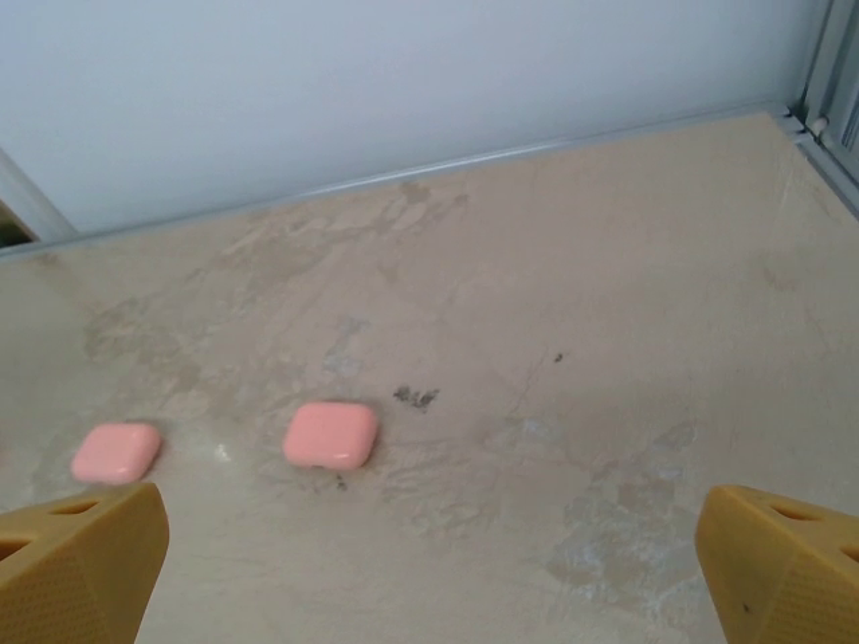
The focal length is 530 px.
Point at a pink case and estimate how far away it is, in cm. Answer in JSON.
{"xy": [329, 435], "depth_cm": 33.5}
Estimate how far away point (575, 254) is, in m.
0.42
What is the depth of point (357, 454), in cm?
32.6
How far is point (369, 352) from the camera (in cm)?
40.0
